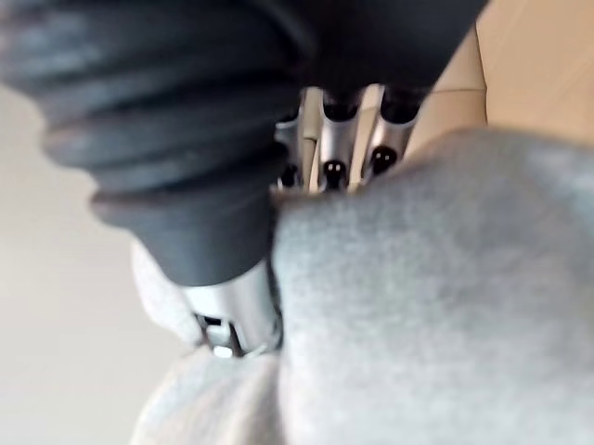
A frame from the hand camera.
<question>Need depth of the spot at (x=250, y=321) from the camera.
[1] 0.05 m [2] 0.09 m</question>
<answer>[2] 0.09 m</answer>
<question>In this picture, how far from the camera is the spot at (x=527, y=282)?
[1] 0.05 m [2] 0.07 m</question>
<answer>[2] 0.07 m</answer>
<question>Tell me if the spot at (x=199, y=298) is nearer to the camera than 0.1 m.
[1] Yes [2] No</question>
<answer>[1] Yes</answer>
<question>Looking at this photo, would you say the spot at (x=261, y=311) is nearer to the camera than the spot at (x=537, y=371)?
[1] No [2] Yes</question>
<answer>[1] No</answer>
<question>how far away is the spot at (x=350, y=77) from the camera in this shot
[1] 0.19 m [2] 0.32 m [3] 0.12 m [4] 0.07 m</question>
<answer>[4] 0.07 m</answer>
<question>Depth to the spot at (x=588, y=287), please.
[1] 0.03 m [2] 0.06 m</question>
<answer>[2] 0.06 m</answer>
